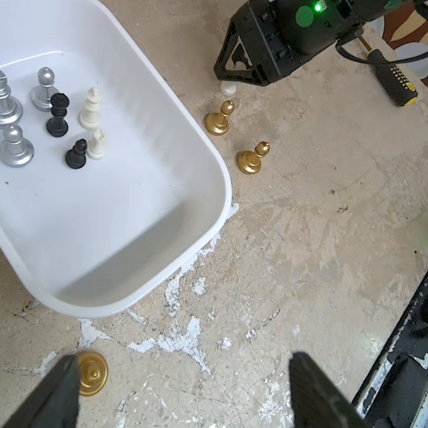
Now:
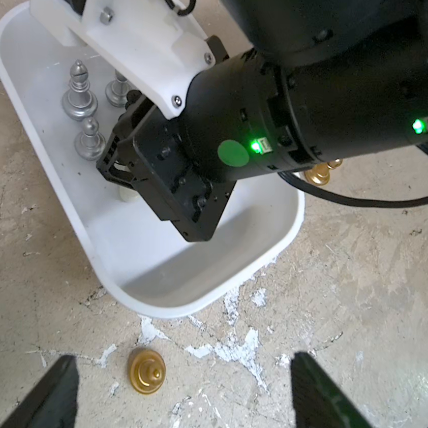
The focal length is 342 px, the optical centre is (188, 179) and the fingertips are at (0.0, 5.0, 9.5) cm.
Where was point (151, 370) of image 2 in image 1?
[89, 372]
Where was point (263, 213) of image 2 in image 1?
[197, 205]
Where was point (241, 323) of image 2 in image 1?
[182, 313]
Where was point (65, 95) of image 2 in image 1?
out of view
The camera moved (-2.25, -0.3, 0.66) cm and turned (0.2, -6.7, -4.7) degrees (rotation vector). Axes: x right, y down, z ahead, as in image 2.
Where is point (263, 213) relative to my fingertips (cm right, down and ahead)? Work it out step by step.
Match in image 1: (197, 205)
Lens distortion: small
With the camera's turn undone = (197, 205) rotated by (-0.2, 6.7, 4.7) degrees = (235, 209)
Shift in x = 235 - 263 = -28 px
Pixels from centre = 235 - 188 = 47 px
Depth = (focal length * move right - pixels from centre * move ahead) / shift = (342 * (-2.25) - 47 * 0.66) / (-28) = (-769.5 - 31.02) / (-28) = -800.52 / (-28) = 28.6 cm
Right of the camera: about 6.3 cm
Down from the camera: about 2.6 cm
From the fingertips = (right, down, depth) - fingertips = (6.3, 2.6, 28.6) - (0.0, 5.0, 9.5) = (6.3, -2.4, 19.1) cm
Would the fingertips close on that exact spot? no
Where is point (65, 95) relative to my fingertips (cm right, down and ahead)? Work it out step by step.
Match in image 1: out of view, so can't triangulate
Estimated depth: about 29.3 cm
Right of the camera: about -10.6 cm
Down from the camera: about -6.8 cm
From the fingertips = (right, down, depth) - fingertips = (-10.6, -6.8, 29.3) - (0.0, 5.0, 9.5) = (-10.6, -11.8, 19.8) cm
Would the fingertips close on that exact spot? no
